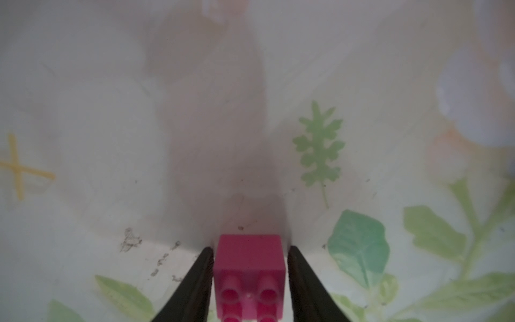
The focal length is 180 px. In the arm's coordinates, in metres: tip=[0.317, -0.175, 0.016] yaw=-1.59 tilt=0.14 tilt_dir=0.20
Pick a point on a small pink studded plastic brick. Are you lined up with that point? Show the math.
Small pink studded plastic brick: pixel (249, 259)
Where the gripper would land: (252, 257)
Gap right in the image ~ -0.001 m
Gap up in the image ~ 0.009 m
Image right, in the arm's axes = (cos(yaw), sin(yaw)) = (cos(-1.59), sin(-1.59)) = (-0.019, -1.000)
Image up, in the arm's axes = (-sin(yaw), cos(yaw)) = (1.000, -0.019)
Move = gap right * image right + gap up * image up = -0.001 * (-0.019, -1.000) + 0.009 * (1.000, -0.019) = (0.009, 0.001) m
Target = tip + move = (0.317, -0.175) + (0.009, 0.001) = (0.326, -0.174) m
Distance to move = sqrt(0.009**2 + 0.001**2) = 0.009 m
Lined up (within 0.02 m)? 0.009 < 0.02, so yes
